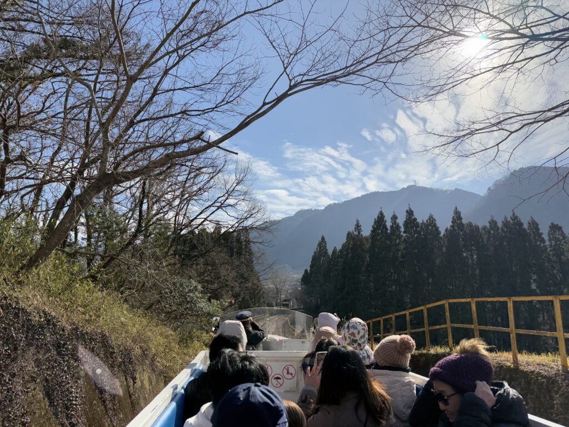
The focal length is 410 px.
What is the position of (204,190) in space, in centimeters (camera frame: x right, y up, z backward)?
(-243, 70, -1236)

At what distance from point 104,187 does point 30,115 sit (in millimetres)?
1766

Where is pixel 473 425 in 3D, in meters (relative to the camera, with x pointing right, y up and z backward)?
(0.94, -1.05, -2.02)

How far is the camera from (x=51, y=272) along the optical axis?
5.66 meters

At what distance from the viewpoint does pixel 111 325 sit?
20.1ft

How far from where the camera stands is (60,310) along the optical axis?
4.76 m

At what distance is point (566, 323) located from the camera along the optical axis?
33.8 m

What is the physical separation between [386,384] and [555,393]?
481 centimetres

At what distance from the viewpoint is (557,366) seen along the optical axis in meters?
6.87

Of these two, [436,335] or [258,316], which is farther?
[436,335]

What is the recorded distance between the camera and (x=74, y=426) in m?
3.93

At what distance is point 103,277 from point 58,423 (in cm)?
501

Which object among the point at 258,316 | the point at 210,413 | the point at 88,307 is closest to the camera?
the point at 210,413

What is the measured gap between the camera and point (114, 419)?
15.8ft

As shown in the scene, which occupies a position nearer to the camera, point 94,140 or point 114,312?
point 94,140

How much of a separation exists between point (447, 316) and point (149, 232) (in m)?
8.37

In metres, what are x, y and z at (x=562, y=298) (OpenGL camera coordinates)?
(4.06, -1.25, -5.95)

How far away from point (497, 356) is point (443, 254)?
42799 mm

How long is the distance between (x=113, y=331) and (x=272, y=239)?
14.4m

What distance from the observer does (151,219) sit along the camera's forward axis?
36.9 feet

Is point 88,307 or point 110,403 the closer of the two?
point 110,403

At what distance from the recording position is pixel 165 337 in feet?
34.6

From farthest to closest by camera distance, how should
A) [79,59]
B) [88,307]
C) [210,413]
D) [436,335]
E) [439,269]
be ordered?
1. [439,269]
2. [436,335]
3. [79,59]
4. [88,307]
5. [210,413]
